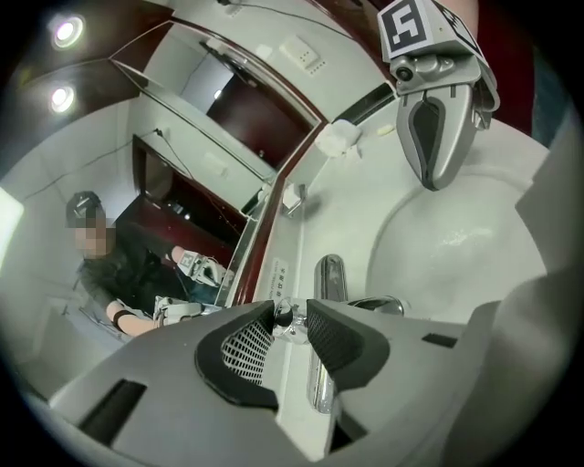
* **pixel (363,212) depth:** 10.9 inches.
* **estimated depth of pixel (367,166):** 13.5 inches.
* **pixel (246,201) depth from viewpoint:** 37.9 inches.
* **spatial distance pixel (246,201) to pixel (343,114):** 31.2 inches.
